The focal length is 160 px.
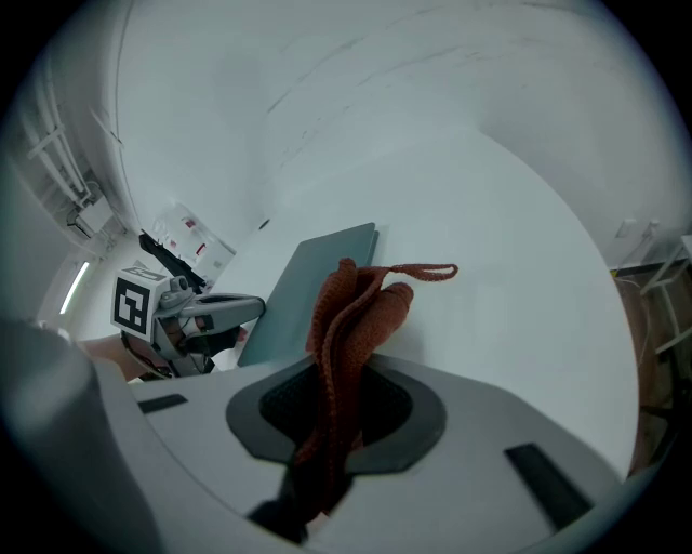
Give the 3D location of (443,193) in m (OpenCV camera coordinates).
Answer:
(0.132, -0.106, 0.187)

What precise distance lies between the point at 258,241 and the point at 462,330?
1.935ft

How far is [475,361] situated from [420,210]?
0.18 meters

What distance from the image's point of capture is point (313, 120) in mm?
371

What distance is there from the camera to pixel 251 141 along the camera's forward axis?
456 mm

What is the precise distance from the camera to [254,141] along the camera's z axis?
1.493 ft

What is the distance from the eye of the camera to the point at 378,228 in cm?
21.0

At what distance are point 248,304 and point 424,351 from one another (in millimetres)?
203

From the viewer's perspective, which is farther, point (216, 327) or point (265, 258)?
point (265, 258)

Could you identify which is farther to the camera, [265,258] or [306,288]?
[265,258]

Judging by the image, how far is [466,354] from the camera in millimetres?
86

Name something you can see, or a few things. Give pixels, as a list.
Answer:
- rust-red knitted cloth (350, 313)

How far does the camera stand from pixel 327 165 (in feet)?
1.57

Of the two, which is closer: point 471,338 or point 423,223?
point 471,338

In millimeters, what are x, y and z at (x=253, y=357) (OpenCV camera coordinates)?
(-109, 102, 167)

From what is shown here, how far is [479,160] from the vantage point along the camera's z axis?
0.621 ft

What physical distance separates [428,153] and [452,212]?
0.761 feet

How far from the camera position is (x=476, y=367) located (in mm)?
78
